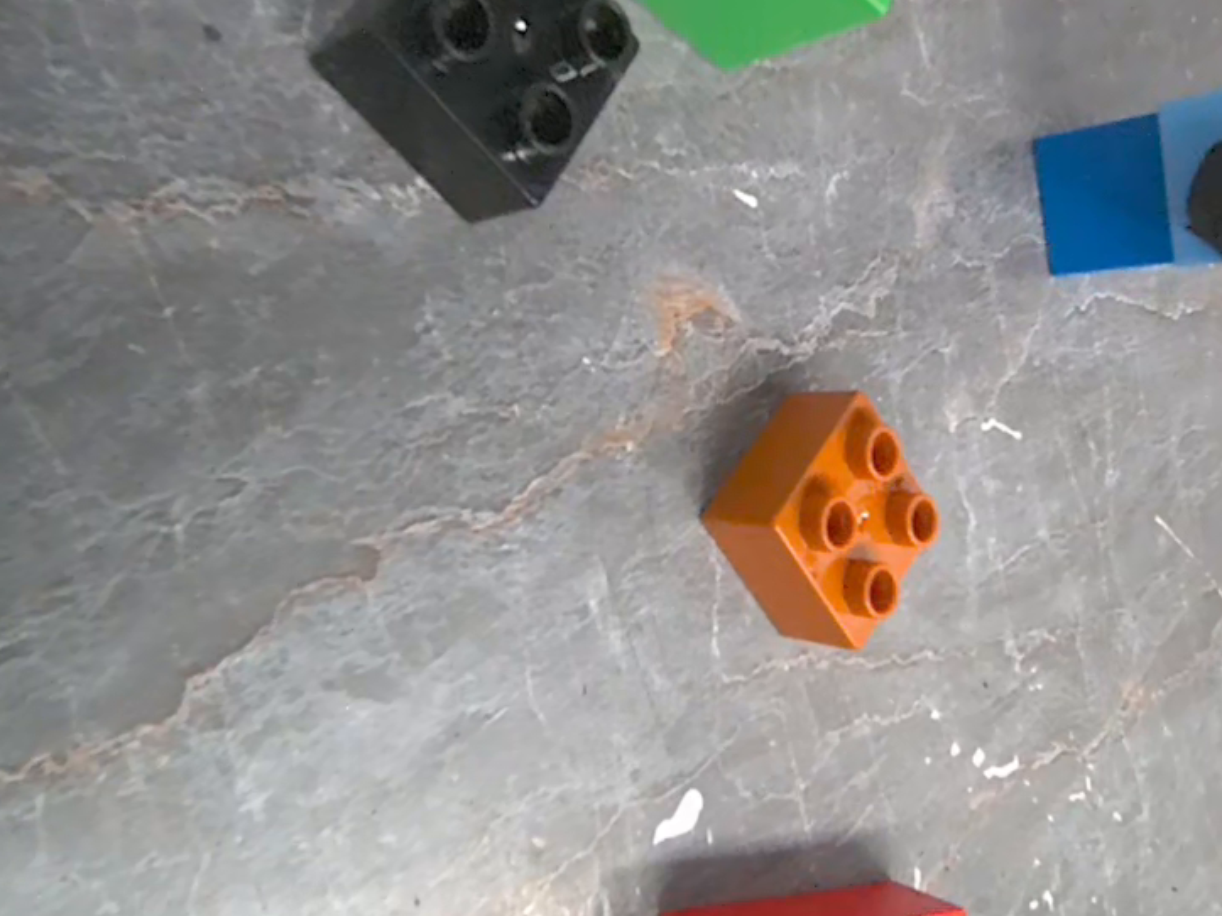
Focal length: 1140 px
(1) Quick one: is the small orange brick at pixel column 825, row 523 under 0.6 in wide? Return a boolean.
Solution: false
